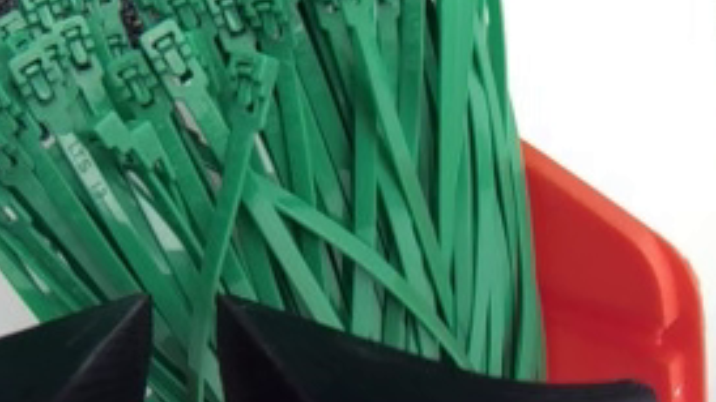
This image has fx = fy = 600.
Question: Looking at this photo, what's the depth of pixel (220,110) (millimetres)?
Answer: 113 millimetres

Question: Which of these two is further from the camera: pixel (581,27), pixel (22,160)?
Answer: pixel (581,27)

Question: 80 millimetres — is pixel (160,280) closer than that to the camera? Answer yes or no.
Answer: no

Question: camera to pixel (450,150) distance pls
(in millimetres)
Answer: 137 millimetres

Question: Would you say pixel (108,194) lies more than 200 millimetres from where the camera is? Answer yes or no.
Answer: no

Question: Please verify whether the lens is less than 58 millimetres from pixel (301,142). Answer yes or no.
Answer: no

